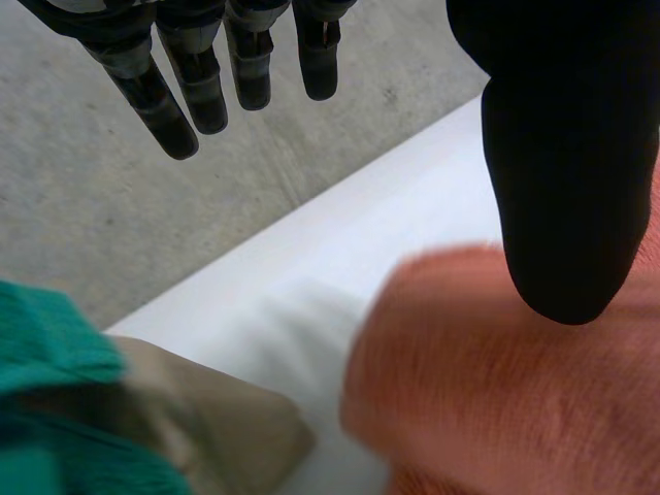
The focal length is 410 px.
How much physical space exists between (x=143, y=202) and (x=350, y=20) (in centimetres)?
37.1

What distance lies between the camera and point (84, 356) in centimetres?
10.6

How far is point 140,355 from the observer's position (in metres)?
0.155

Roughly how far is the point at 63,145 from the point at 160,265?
158 millimetres

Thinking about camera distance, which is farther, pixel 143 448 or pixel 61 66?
pixel 61 66

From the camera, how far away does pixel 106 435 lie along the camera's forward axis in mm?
125

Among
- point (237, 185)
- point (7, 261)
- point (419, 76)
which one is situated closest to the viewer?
point (7, 261)

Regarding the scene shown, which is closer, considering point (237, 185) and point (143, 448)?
point (143, 448)

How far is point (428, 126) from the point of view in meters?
0.641

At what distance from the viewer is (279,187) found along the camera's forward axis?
53.7cm

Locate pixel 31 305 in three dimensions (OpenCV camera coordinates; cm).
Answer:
(-9.5, 1.7, 12.8)

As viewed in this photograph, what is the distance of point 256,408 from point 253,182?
39.1 centimetres

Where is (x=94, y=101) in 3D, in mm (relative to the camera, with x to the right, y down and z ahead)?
(-248, -157, 421)

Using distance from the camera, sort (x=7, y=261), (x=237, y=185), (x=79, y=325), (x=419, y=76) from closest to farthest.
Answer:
(x=79, y=325)
(x=7, y=261)
(x=237, y=185)
(x=419, y=76)

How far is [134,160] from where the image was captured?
44.7 cm

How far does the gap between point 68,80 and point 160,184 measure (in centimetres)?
13.2

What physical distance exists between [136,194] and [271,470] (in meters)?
0.384

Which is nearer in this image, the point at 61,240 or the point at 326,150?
the point at 61,240

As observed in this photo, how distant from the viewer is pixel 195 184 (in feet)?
1.583

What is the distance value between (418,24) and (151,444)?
0.663 m

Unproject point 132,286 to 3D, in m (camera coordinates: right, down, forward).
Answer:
(-0.227, 0.040, 0.460)

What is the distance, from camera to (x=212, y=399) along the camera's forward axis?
6.20 inches

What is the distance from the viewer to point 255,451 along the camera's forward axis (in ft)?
0.508
